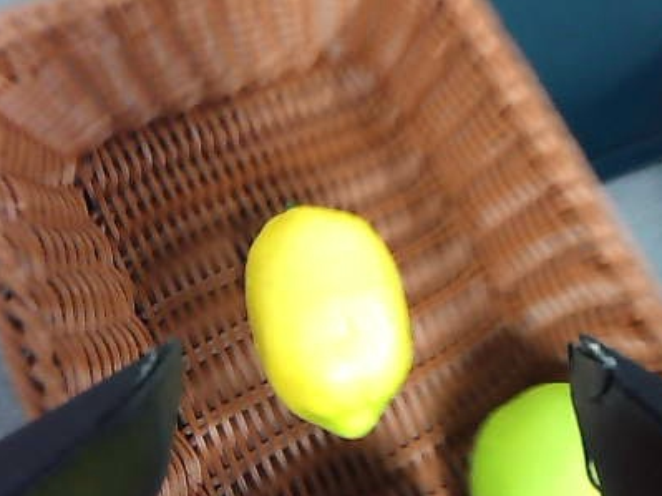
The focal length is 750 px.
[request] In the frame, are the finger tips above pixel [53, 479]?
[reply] Yes
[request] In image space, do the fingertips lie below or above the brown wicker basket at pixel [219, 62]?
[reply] Below
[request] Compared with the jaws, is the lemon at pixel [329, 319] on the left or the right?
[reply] left
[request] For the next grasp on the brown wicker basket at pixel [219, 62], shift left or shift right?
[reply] left
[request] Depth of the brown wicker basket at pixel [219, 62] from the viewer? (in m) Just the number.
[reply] 0.308
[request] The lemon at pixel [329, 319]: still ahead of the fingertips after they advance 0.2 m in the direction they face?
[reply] No
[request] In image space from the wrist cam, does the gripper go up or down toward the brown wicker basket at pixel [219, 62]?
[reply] up
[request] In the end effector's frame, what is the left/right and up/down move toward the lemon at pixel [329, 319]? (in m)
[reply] left: 0.016 / down: 0.044
